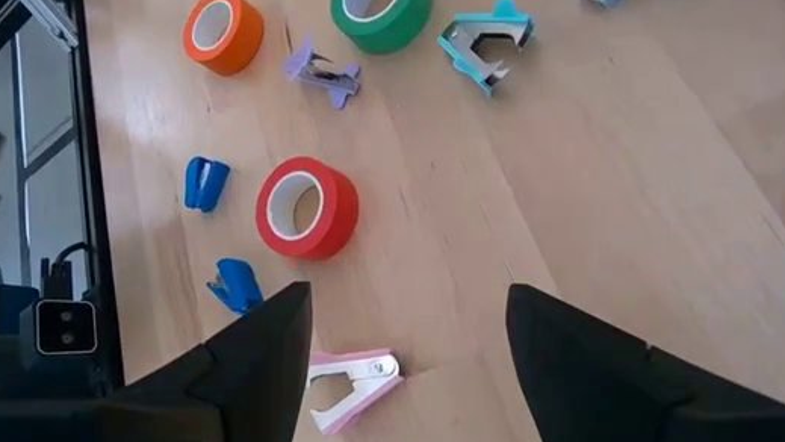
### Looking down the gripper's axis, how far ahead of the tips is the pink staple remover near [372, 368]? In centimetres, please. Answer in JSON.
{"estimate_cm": 12.5}

